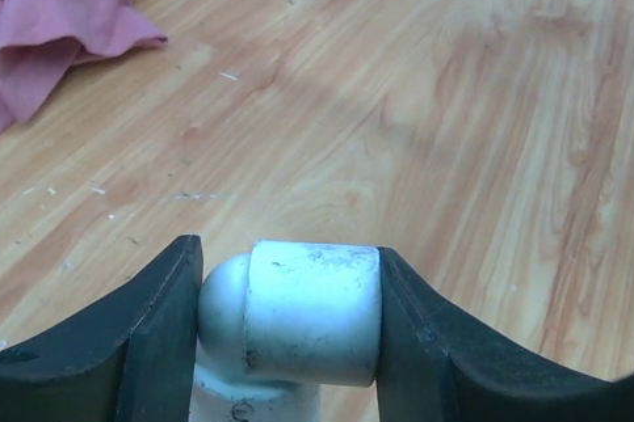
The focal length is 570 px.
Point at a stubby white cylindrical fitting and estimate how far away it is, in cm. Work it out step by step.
Position in the image: (289, 298)
Endpoints: (285, 380), (294, 242)
Apparent span = sqrt((294 - 285)^2 + (380 - 242)^2) = 138 px
Actual span: about 3.1 cm
Distance = focal length * actual span / apparent span = 570 * 3.1 / 138 = 12.8 cm
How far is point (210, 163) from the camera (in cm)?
28.0
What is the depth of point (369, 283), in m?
0.126
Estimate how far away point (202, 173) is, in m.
0.275
